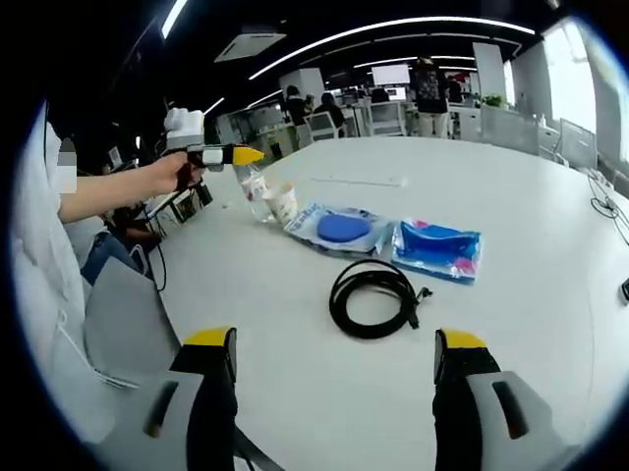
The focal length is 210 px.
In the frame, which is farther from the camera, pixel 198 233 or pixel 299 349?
pixel 198 233

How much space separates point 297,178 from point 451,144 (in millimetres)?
676

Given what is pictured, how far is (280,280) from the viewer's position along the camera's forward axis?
0.327 meters

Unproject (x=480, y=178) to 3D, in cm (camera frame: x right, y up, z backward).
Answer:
(41.7, 17.5, -44.9)

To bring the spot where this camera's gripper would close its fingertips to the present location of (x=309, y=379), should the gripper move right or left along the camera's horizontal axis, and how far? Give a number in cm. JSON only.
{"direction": "left", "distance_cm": 3.5}

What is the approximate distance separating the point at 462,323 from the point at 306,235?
1.005ft

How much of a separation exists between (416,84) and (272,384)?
2.973 m

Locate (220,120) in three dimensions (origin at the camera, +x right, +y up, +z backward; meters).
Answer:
(-2.869, 3.157, -4.188)

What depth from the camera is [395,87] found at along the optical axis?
100.68 inches

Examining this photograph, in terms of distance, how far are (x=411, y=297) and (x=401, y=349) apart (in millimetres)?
63

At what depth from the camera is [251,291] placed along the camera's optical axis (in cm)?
32.0

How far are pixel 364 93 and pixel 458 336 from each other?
3.924m

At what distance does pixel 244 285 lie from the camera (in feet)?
1.103

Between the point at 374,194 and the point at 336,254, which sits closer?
the point at 336,254

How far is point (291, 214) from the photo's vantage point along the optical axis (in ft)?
1.436

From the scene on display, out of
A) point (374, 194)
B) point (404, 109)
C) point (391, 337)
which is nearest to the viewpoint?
point (391, 337)

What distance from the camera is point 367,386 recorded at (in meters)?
0.173

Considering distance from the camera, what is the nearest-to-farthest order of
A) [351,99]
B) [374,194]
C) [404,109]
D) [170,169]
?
[170,169] < [374,194] < [404,109] < [351,99]

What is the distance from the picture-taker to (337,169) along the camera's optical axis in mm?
689

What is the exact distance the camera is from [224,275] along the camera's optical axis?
37.0 cm

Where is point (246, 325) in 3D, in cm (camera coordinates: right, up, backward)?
(-12.3, -12.4, -26.7)

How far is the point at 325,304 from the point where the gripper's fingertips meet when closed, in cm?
14.8

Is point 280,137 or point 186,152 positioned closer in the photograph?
point 186,152

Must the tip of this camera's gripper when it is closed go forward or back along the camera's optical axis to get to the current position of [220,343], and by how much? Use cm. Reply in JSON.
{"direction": "back", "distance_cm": 4.3}

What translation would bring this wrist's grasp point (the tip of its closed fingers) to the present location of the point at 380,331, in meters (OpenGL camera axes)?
(0.045, -0.046, -0.085)

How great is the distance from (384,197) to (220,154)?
0.354 metres

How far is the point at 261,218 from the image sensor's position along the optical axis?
0.484 m
